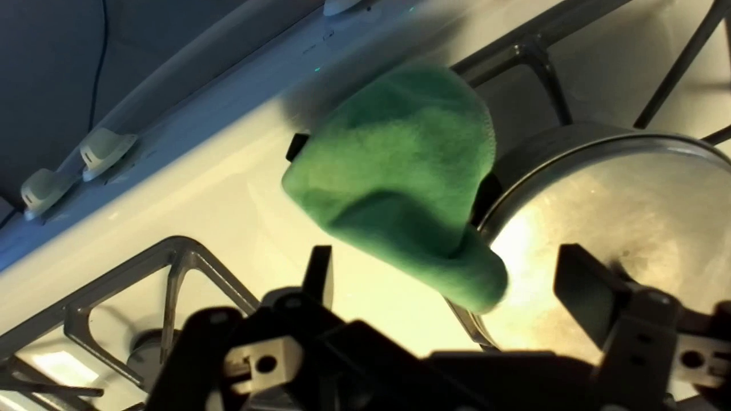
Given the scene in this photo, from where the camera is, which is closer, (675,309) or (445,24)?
(675,309)

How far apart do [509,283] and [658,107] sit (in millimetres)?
145

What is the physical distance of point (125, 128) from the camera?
16.79 inches

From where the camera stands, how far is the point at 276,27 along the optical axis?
384mm

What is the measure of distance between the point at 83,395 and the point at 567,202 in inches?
19.02

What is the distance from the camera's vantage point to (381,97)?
8.00 inches

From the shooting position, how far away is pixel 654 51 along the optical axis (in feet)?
0.90

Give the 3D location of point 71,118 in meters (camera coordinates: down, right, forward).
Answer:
(-0.269, -0.885, 1.248)

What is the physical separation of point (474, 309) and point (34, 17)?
1420 millimetres

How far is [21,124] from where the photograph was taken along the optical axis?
126.2cm

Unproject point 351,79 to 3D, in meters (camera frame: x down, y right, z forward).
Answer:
(-0.082, -0.011, 0.264)

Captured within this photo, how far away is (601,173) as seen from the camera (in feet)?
0.66

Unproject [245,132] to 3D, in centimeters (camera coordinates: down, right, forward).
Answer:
(-5.1, -8.1, 27.7)

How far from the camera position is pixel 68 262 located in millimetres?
327

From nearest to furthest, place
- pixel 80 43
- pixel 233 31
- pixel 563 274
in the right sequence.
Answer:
pixel 563 274 < pixel 233 31 < pixel 80 43

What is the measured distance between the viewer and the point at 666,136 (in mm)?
201

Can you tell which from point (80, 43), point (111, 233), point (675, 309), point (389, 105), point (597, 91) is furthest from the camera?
point (80, 43)

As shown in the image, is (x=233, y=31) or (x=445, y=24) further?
(x=233, y=31)

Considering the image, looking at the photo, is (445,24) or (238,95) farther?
(238,95)

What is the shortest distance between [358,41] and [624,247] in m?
0.19

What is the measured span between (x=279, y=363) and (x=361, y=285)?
0.24 meters

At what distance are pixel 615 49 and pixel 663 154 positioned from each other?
0.11 metres

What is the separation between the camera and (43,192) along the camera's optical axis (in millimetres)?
369
